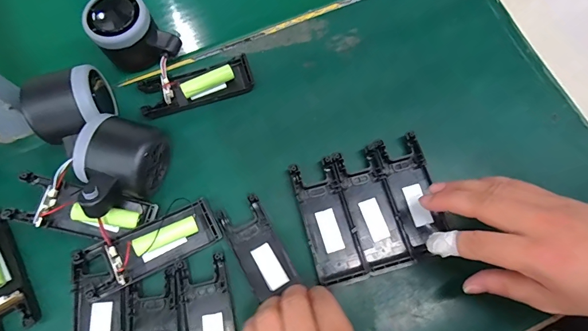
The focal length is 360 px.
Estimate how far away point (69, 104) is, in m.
0.277
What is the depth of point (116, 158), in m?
0.269
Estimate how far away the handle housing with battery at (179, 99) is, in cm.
33.6
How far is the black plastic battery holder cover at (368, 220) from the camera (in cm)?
30.5
